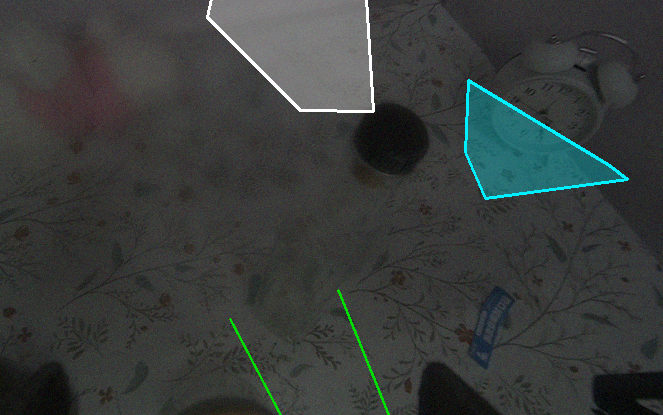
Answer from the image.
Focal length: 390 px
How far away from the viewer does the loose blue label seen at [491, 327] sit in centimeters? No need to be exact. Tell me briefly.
Roughly 44 cm.
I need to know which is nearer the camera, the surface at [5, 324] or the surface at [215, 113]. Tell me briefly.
Going with the surface at [5, 324].
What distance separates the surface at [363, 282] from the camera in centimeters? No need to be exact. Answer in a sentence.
The surface at [363, 282] sits about 42 cm away.
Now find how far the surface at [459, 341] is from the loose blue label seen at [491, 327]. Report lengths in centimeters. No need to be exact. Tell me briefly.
Looks like 4 cm.
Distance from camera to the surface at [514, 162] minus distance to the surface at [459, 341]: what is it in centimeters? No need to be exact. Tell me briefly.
12 cm behind.
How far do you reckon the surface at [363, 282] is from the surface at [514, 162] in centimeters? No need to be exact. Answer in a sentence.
They're about 26 cm apart.
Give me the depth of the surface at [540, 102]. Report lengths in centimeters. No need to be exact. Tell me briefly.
Depth: 50 cm.
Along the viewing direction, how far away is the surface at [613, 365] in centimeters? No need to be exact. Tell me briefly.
Roughly 45 cm from the viewpoint.
